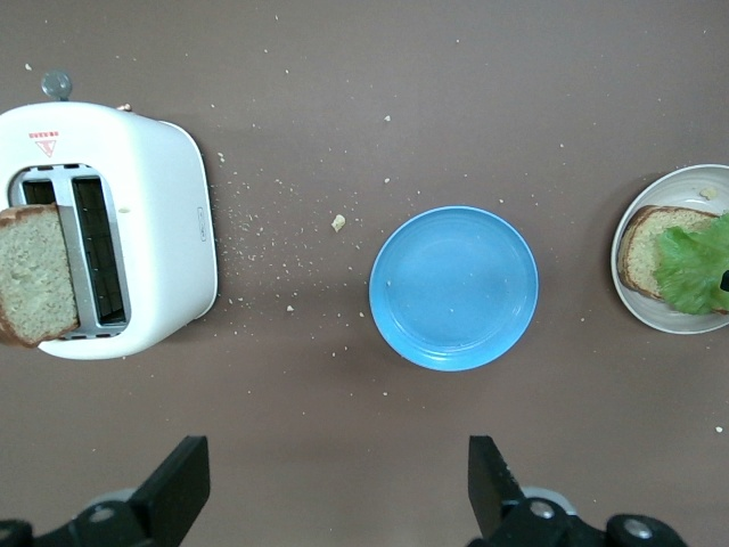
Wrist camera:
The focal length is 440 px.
How big is the gap between the gripper tips and the toaster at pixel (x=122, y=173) (cm)? No need to be exact.
From the fingertips, the distance to the toaster comes to 31 cm.
The gripper needs to line up with the bread at pixel (x=39, y=312); what side-to-side move does that take (cm)? No need to be exact.
The left/right displacement of the bread at pixel (x=39, y=312) relative to the tool tip is 25 cm left.
Before grasping the blue plate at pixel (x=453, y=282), should you move the gripper right? Return a boolean.
true
how far do the fingers have to go forward to get to the blue plate
Use cm. No need to be exact.
Depth-wise, along the approach, the blue plate lies in front of the fingers by 37 cm.
From this vantage point, how far off is the bread at pixel (x=39, y=312) (cm)? No need to be exact.
Relative to the camera, the bread at pixel (x=39, y=312) sits at a depth of 35 cm.
